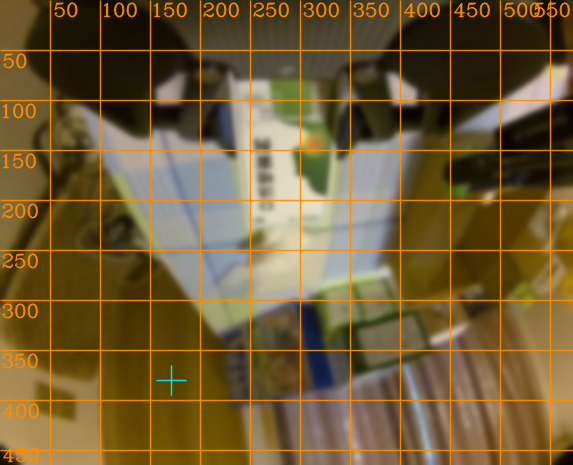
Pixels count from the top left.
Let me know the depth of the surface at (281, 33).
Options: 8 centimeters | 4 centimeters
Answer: 4 centimeters
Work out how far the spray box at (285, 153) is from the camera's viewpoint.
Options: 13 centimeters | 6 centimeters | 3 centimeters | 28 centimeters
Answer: 13 centimeters
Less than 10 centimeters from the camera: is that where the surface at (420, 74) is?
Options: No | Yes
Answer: Yes
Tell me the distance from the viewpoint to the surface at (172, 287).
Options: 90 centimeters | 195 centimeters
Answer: 90 centimeters
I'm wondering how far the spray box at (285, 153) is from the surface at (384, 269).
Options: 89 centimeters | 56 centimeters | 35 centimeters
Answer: 56 centimeters
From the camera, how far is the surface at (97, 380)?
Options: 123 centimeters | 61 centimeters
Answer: 61 centimeters
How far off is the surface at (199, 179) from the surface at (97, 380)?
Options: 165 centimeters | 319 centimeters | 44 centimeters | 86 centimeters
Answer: 86 centimeters
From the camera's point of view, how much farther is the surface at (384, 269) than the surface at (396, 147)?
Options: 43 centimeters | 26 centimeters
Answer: 26 centimeters
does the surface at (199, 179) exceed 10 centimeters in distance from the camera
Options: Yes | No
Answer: Yes
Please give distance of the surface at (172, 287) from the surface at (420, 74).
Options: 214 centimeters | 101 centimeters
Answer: 101 centimeters
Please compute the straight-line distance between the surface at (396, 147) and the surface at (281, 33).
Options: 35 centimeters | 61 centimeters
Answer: 35 centimeters
